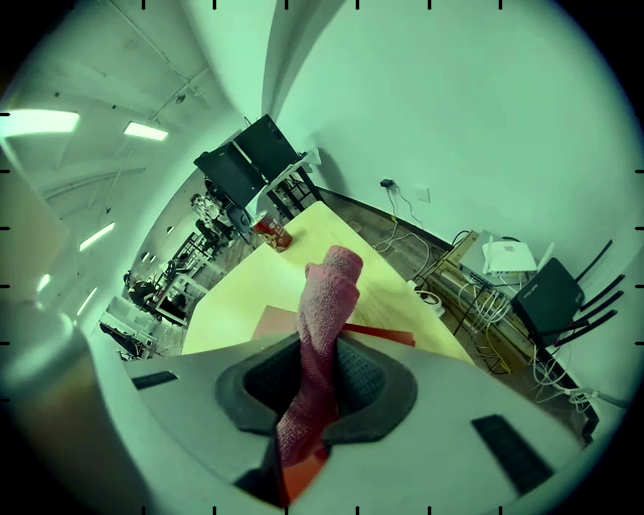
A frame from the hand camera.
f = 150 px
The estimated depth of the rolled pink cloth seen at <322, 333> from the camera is 0.087 meters.
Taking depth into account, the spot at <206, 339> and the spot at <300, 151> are 2.347 meters apart.
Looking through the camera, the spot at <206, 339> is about 0.287 meters away.
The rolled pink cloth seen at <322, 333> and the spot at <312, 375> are 0.029 meters apart.
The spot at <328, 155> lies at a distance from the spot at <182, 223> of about 4.781 meters.
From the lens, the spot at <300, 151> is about 1.932 meters away.
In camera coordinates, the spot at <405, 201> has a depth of 0.883 meters.
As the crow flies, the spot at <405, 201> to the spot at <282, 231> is 0.894 meters.
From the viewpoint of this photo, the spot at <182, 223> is 3.606 meters away.
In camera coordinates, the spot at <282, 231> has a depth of 0.322 meters.
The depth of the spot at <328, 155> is 1.356 meters.
